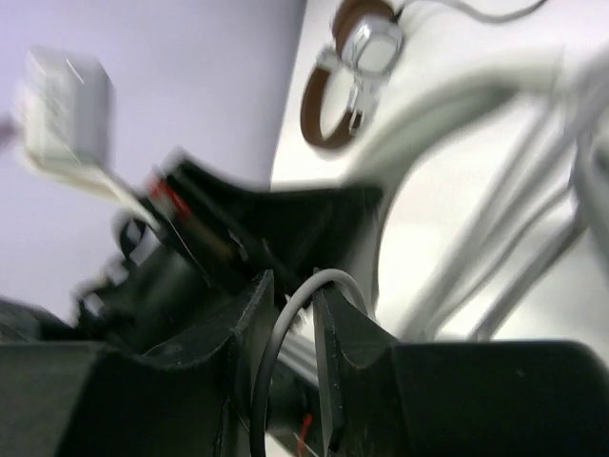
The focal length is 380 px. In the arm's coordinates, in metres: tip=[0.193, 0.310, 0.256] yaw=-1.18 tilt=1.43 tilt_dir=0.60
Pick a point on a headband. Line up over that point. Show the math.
Headband: pixel (447, 109)
Where the gripper would land: (570, 332)
Gap right in the image ≈ 0.046 m, after correcting for the viewing angle (in raw pixels, the point is left of the landing spot)
Gap up in the image ≈ 0.080 m
Image right, in the arm's axes = (cos(yaw), sin(yaw)) = (cos(-1.18), sin(-1.18)) = (0.381, -0.925)
Image up, in the arm's axes = (-sin(yaw), cos(yaw)) = (0.925, 0.381)
Move = gap right · image right + gap up · image up = 0.046 · (0.381, -0.925) + 0.080 · (0.925, 0.381) = (0.092, -0.012) m
New position = tip + move = (0.193, 0.310) + (0.092, -0.012) = (0.285, 0.298) m
Distance to move = √(0.092² + (-0.012)²) = 0.093 m
Lined up to begin with (within 0.02 m)? 0.093 ≥ 0.02, so no
